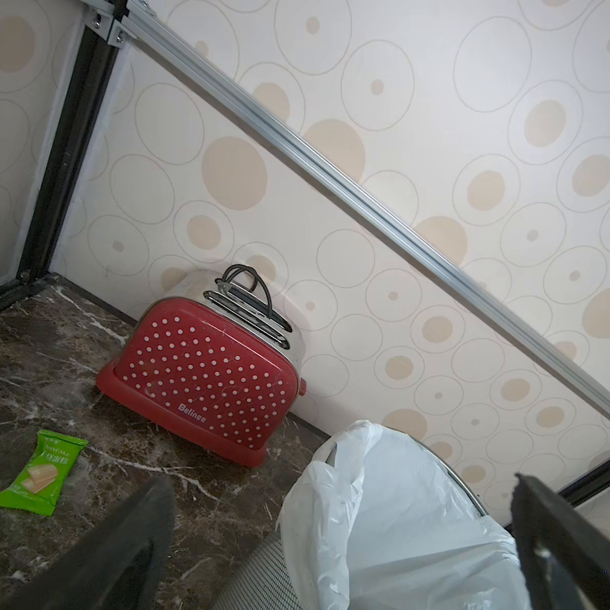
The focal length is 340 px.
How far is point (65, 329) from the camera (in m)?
0.539
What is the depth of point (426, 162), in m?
0.531
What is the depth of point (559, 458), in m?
0.799
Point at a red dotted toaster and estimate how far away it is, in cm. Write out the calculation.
Pixel: (204, 371)
Opposite edges: (146, 311), (293, 400)
Size in the image = sqrt((293 - 146)^2 + (400 - 311)^2) = 172 px
Actual size: about 24.0 cm
Distance from the camera = focal length * actual size / size in the image = 340 * 24.0 / 172 = 47.4 cm
